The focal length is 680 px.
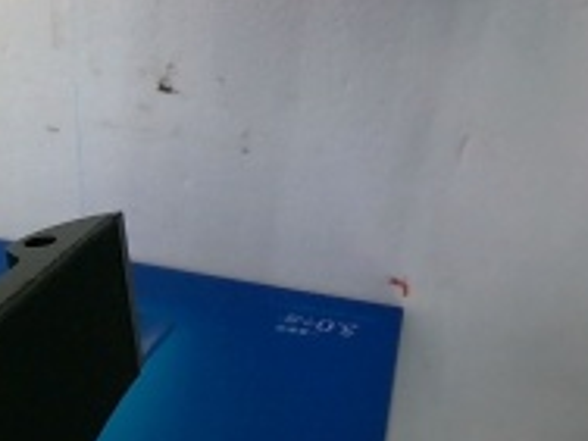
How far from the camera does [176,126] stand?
310mm

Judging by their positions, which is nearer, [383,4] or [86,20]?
[383,4]

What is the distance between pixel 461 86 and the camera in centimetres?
27.6

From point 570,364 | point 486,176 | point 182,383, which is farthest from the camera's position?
point 570,364

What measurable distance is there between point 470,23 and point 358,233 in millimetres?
104

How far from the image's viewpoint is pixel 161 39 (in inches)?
11.73

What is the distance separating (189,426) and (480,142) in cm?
16.0

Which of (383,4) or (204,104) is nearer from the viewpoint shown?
(383,4)

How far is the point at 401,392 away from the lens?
1.091ft

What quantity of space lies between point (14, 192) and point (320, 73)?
158 millimetres

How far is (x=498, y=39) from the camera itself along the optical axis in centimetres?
26.6

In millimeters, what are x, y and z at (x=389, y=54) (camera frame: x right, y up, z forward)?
(40, 69, 278)

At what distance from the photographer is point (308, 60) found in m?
0.287

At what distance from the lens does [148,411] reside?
23.7cm

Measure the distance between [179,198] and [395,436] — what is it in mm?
159

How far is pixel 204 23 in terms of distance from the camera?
0.957 ft

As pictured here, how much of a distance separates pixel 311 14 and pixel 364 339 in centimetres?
13.7

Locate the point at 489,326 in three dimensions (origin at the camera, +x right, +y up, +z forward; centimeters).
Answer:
(9.2, -5.0, 31.0)

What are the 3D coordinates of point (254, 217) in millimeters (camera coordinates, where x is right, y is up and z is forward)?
(-16, 1, 317)

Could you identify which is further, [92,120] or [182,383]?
[92,120]

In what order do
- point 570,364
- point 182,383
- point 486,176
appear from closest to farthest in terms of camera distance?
1. point 182,383
2. point 486,176
3. point 570,364

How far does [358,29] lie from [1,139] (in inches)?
6.75

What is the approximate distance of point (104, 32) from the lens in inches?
11.91
